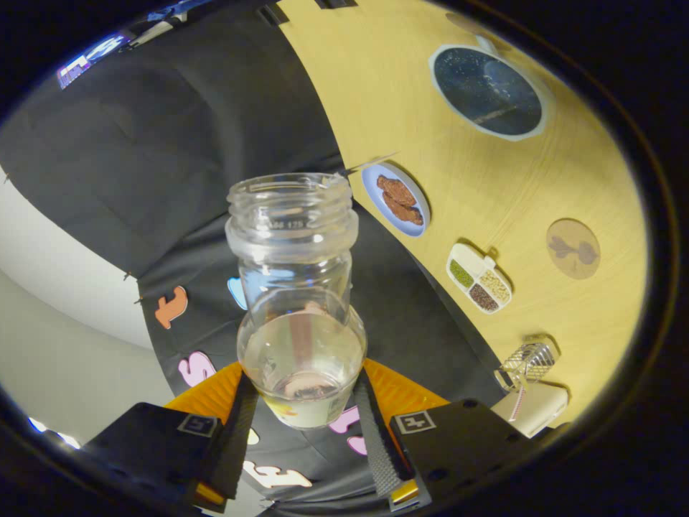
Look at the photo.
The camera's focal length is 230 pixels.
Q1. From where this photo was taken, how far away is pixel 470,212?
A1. 35 cm

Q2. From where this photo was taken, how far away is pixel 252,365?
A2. 9 cm

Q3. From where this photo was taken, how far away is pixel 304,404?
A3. 9 cm

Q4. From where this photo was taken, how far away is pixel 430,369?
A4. 65 cm

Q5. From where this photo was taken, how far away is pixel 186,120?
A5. 48 cm

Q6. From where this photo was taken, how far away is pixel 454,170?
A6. 32 cm

